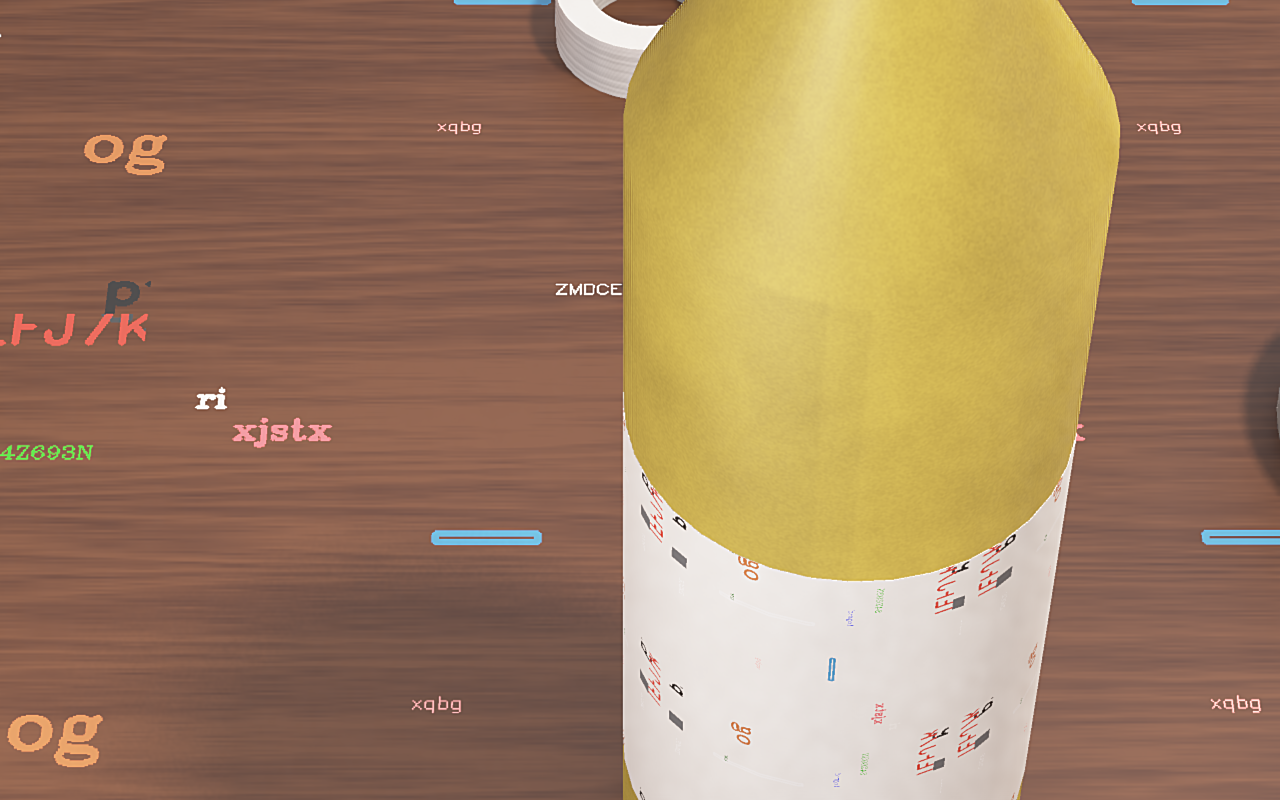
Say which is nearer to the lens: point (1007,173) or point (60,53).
point (1007,173)

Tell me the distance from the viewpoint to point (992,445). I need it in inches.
25.5 inches

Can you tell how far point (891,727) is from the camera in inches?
27.8 inches

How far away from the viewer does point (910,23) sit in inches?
23.2 inches

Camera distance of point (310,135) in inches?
37.6 inches

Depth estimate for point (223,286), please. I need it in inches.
36.2 inches

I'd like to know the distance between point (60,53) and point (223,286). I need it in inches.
3.9 inches

